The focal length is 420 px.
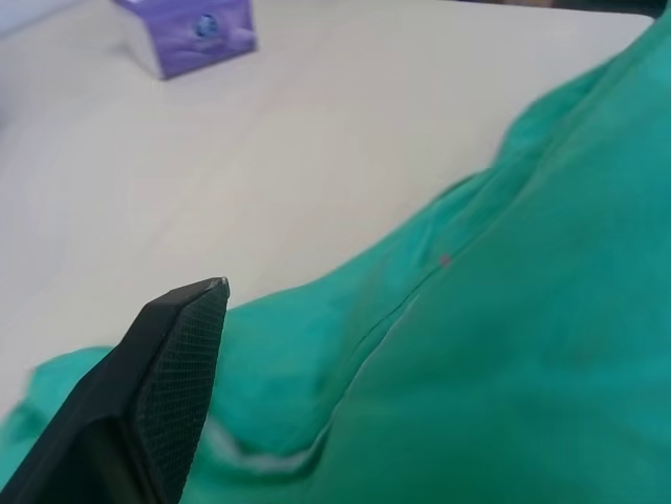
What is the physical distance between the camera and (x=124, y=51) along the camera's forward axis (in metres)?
0.47

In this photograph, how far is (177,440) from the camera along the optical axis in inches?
2.76

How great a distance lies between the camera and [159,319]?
7.5 cm

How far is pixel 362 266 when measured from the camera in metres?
0.23

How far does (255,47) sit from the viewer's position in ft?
1.54

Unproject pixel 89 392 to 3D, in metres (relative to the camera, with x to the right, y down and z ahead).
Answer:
(-0.038, 0.021, 0.062)

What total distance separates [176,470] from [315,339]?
4.09 inches

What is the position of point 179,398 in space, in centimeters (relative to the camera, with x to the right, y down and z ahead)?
(-2.7, 2.5, 7.2)

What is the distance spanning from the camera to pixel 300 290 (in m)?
0.21

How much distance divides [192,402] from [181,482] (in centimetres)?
1.3

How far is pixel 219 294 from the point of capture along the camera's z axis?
0.338 ft

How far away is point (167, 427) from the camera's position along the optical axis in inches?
2.62

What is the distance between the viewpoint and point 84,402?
0.06 meters

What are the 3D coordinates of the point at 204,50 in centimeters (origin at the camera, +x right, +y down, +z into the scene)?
(-14.2, -21.9, 43.9)

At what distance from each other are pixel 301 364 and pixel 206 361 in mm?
79
